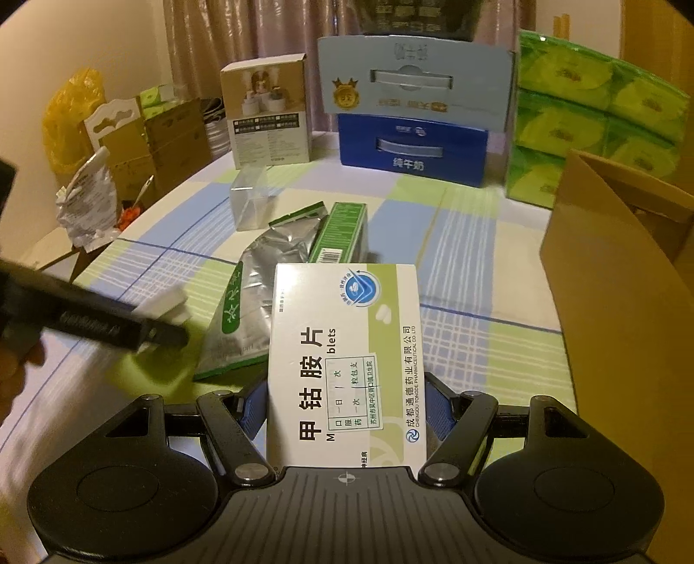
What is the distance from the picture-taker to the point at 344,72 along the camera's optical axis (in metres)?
0.379

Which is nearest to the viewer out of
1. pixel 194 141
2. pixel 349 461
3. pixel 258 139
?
pixel 349 461

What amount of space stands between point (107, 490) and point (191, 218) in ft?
1.377

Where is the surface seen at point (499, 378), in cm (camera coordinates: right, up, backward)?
(11.2, -5.6, -21.3)

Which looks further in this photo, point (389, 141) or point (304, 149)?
point (304, 149)

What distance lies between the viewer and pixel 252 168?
371mm

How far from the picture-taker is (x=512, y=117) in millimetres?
341

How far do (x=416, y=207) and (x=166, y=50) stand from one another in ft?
6.153

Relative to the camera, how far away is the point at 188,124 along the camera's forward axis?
3.432ft

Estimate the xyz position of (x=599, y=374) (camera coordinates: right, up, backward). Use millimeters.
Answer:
(167, -49, -162)

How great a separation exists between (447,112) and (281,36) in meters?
1.272

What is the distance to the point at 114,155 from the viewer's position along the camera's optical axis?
876 mm

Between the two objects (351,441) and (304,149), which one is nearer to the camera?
(351,441)

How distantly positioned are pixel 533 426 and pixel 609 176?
30.0 centimetres

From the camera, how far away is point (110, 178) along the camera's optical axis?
0.845m

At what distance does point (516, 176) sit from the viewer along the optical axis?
0.379 metres

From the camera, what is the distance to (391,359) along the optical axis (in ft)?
0.426

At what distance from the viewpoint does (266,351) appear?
0.200 meters

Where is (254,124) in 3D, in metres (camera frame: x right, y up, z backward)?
(-0.146, 0.280, -0.451)

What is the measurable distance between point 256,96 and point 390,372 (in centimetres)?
47.5

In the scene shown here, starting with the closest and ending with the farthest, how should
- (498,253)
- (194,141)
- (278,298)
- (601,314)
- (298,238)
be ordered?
1. (278,298)
2. (601,314)
3. (298,238)
4. (498,253)
5. (194,141)

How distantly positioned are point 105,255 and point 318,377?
1.320ft

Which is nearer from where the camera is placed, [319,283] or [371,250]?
[319,283]
